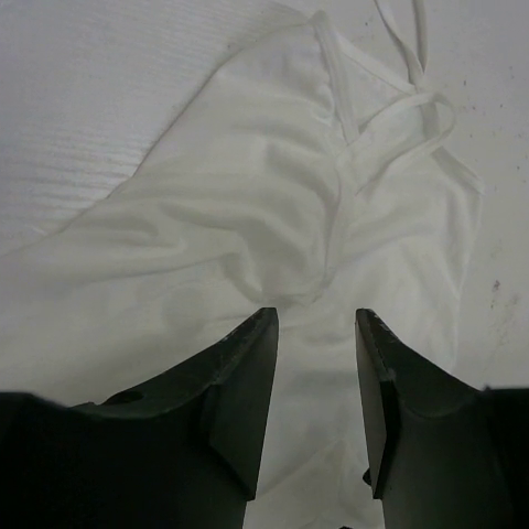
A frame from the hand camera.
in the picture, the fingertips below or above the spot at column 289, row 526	above
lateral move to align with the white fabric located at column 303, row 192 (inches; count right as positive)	-0.3
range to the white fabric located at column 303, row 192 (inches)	9.0
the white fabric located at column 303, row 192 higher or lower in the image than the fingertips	higher
